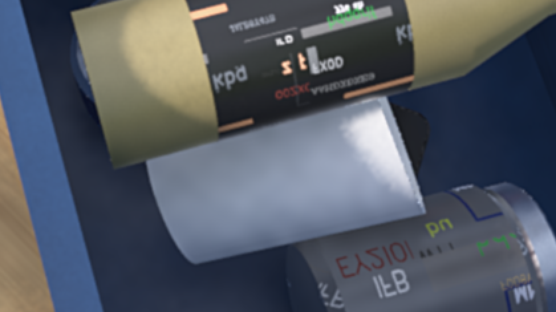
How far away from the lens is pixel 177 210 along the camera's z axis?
479mm

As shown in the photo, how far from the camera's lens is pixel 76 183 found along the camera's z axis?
0.58 meters

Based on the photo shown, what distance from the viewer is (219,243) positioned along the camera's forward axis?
48.7 centimetres

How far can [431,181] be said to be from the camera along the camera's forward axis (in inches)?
23.73

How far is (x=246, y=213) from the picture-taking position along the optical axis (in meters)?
0.47

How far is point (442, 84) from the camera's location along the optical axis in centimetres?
62.1

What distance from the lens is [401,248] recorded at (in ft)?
1.63

